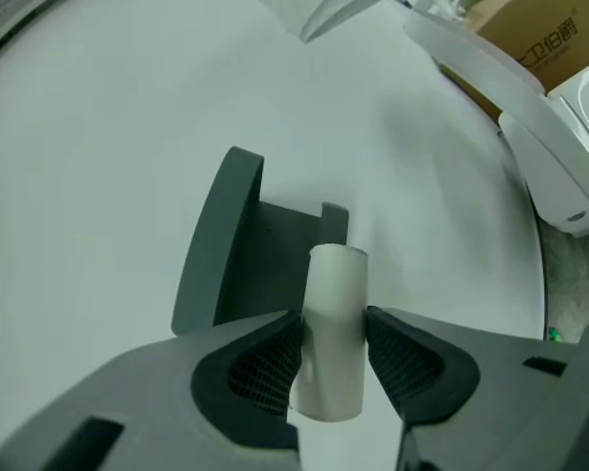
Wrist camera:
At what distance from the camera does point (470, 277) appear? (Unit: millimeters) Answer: 260 mm
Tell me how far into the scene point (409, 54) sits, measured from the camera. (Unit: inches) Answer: 15.4 in
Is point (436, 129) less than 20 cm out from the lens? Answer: no
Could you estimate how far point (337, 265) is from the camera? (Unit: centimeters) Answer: 9.8 cm
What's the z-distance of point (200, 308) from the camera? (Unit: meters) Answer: 0.086 m
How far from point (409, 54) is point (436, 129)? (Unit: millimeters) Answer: 388 mm
